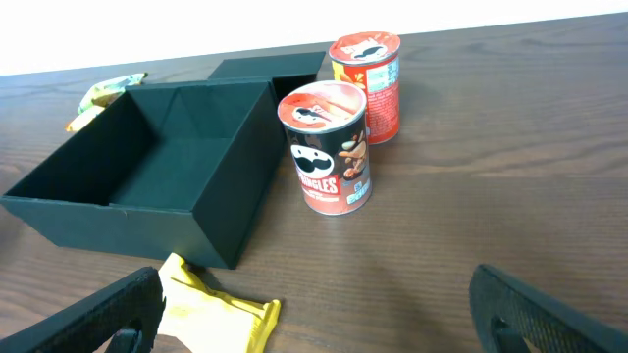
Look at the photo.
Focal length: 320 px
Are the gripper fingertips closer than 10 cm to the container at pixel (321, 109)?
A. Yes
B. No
B. No
